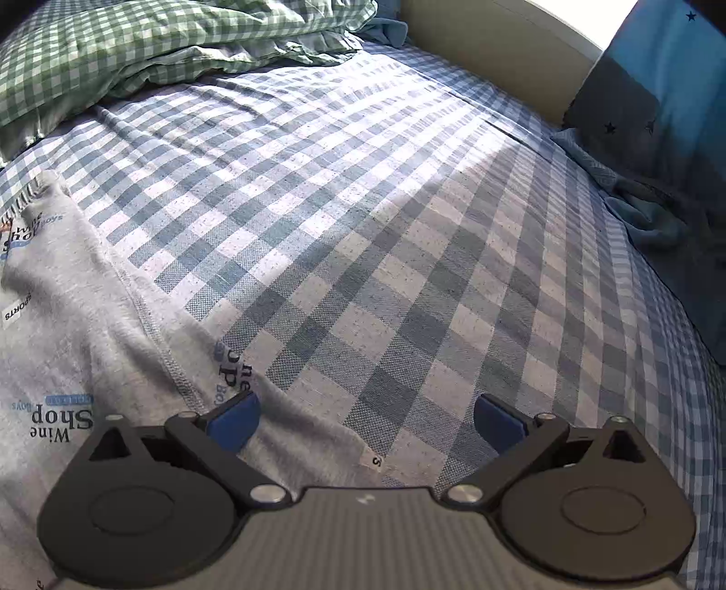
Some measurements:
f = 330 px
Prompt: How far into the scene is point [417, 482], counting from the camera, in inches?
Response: approx. 6.3 inches

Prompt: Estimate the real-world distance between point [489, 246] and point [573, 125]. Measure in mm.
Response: approx. 699 millimetres

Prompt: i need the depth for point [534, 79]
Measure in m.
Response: approx. 0.639 metres

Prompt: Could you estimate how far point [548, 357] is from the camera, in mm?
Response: approx. 236 millimetres

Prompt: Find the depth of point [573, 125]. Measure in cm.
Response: approx. 64.5 centimetres

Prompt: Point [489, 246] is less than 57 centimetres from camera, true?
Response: yes

